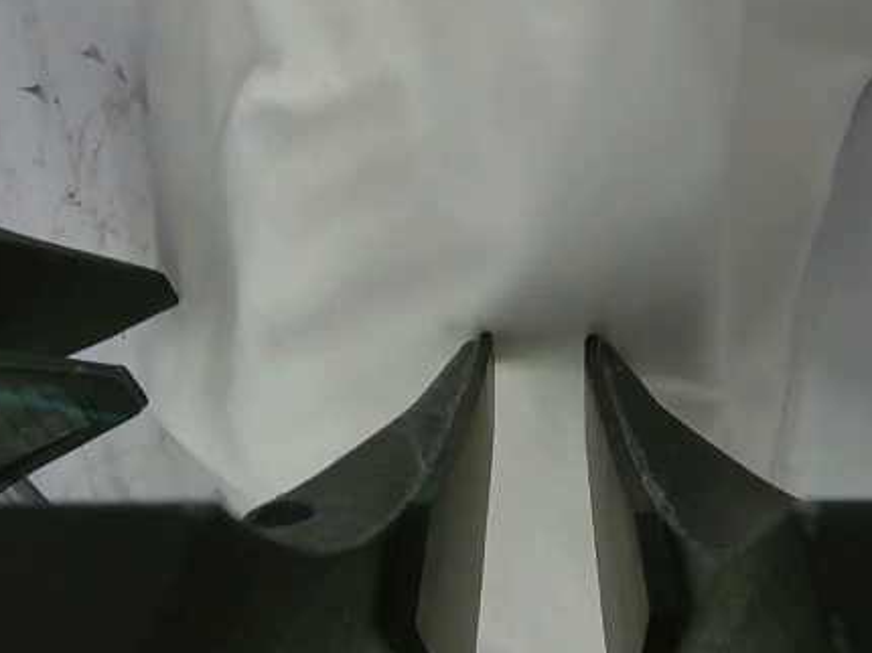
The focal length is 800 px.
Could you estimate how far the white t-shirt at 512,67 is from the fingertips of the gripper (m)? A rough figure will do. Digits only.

0.06

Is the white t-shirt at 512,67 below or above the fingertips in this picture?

above

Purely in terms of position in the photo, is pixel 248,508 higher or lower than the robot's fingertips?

lower

